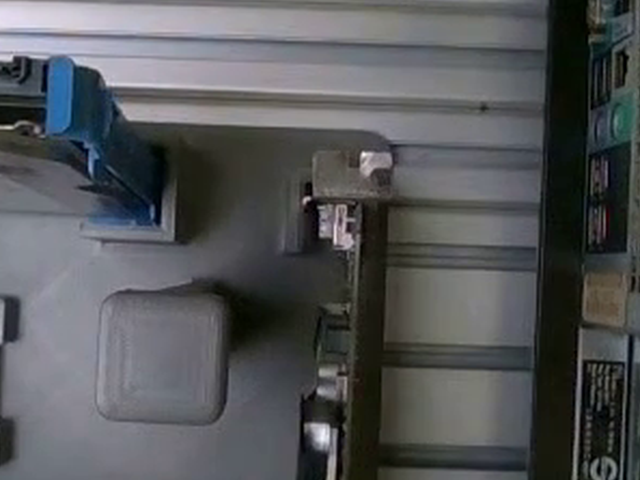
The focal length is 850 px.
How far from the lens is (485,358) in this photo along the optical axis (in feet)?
1.108

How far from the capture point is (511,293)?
1.113ft

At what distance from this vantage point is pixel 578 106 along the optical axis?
325 millimetres

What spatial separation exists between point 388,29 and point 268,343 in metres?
0.133

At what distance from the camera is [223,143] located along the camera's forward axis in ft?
1.078

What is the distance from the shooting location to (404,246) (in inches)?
13.29

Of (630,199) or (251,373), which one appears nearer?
(630,199)

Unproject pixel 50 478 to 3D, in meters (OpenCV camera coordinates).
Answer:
(-0.103, 0.092, 0.317)

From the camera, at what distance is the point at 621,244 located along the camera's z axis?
29.3 centimetres

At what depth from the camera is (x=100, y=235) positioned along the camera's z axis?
0.309 meters

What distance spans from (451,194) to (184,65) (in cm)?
11.8

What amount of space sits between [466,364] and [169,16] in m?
0.182

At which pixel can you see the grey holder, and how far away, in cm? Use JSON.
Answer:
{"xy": [57, 466], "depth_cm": 31.7}

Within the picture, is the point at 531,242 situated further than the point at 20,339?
Yes

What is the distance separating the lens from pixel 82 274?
32.1 centimetres

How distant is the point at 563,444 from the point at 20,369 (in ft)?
0.680

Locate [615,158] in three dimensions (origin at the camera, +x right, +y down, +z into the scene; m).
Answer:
(0.101, -0.028, 0.300)

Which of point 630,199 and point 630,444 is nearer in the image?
point 630,199
